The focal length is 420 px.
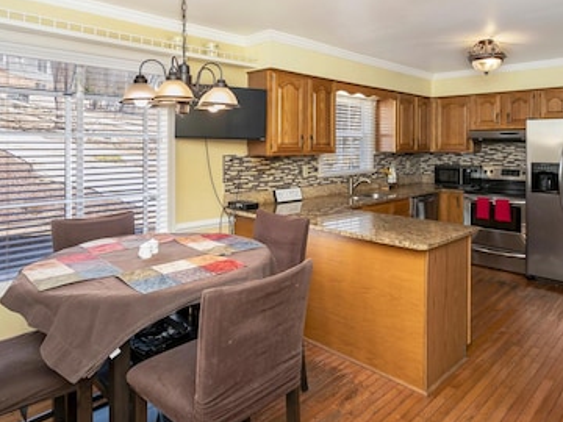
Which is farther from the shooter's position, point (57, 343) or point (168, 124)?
point (168, 124)

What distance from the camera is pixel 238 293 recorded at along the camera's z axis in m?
1.46

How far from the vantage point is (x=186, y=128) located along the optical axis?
334 cm

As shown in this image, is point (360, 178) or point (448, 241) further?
point (360, 178)

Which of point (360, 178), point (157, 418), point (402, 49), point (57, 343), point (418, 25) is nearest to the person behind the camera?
point (57, 343)

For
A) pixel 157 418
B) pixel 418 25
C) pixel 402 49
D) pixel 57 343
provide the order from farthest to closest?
pixel 402 49, pixel 418 25, pixel 157 418, pixel 57 343

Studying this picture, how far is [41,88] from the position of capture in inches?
113

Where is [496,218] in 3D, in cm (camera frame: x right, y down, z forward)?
(243, 7, 461)

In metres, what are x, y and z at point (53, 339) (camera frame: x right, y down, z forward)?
(-0.87, 0.48, 1.76)

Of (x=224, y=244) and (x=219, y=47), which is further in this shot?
(x=219, y=47)

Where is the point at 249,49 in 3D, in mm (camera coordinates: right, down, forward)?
(-285, -1503, 3784)

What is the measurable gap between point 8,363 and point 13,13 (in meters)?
2.02

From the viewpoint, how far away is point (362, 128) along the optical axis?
16.7ft

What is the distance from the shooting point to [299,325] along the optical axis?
174 cm

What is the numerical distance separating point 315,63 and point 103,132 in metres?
2.00

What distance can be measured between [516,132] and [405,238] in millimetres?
3251

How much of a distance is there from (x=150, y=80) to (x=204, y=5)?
0.77 meters

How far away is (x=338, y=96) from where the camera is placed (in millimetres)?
4664

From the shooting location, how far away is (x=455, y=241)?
264 centimetres

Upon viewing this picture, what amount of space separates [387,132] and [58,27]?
363 centimetres

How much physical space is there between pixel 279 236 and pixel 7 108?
75.3 inches

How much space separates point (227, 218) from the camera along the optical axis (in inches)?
151

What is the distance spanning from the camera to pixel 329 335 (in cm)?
309
